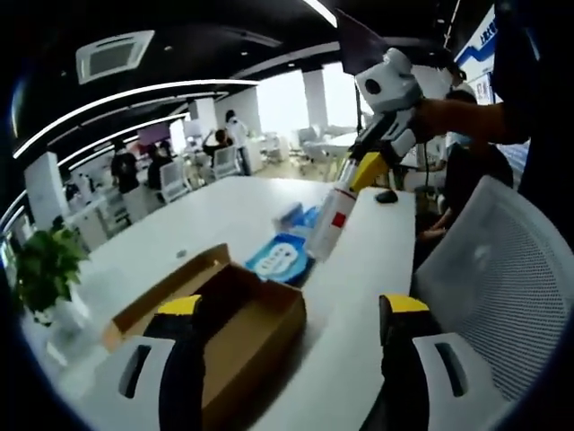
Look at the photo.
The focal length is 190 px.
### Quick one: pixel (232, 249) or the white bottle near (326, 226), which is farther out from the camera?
pixel (232, 249)

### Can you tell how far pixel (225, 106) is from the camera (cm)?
577 cm

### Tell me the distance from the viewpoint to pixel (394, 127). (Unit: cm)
18 cm

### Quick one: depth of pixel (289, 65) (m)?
4.01 m

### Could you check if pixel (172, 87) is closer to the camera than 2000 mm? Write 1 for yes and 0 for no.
0

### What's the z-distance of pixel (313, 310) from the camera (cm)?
32 cm

